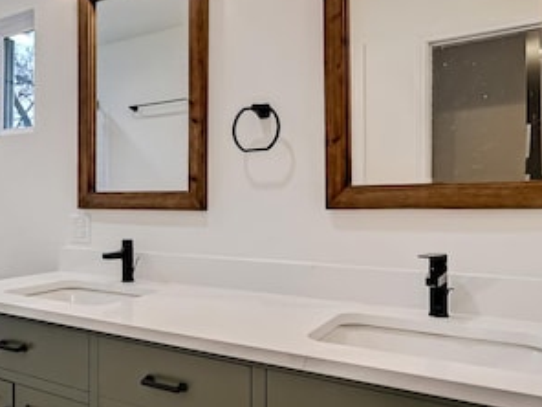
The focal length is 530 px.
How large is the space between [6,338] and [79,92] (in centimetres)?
102

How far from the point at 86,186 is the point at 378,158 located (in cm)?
108

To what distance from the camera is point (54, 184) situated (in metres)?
2.09

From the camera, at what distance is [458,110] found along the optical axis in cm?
148

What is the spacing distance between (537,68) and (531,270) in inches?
18.8

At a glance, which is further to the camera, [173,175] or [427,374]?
[173,175]

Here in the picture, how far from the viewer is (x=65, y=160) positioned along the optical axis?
81.6 inches

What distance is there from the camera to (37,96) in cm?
215

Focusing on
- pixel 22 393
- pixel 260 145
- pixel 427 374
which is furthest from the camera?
pixel 260 145

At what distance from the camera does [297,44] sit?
1666mm

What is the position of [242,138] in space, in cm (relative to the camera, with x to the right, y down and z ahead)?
(-10, -20, 173)

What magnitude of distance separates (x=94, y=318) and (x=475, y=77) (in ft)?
3.69

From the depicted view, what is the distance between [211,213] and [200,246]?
0.39ft

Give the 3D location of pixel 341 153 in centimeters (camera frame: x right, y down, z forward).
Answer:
(18, -14, 158)

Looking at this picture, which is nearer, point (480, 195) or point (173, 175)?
point (480, 195)

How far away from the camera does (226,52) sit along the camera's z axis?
177cm

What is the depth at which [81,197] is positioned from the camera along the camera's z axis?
1.99 meters

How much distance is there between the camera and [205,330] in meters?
1.14

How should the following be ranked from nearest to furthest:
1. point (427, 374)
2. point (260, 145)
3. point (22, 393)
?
point (427, 374)
point (22, 393)
point (260, 145)

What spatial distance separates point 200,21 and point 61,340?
44.0 inches

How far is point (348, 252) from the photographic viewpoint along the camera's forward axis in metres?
1.58

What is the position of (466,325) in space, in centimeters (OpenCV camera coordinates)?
(44, 29, 133)

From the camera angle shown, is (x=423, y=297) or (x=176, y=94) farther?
(x=176, y=94)
